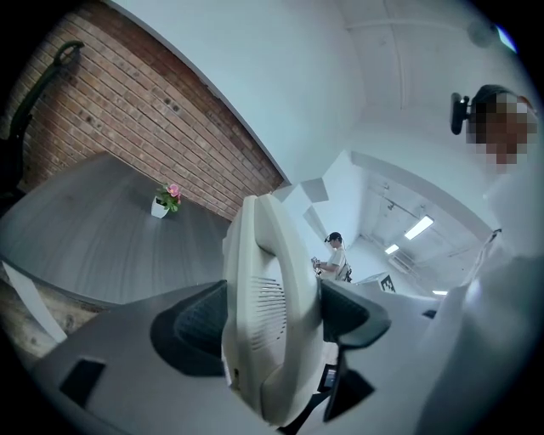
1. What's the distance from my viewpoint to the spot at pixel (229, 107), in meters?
0.622 m
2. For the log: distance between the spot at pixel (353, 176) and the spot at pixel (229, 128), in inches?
75.2 in
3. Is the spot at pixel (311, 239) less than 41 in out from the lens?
Nope
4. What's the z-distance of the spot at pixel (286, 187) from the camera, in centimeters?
123.6 cm
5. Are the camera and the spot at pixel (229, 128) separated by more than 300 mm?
Yep
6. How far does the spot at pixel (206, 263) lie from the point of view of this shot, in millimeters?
490 mm
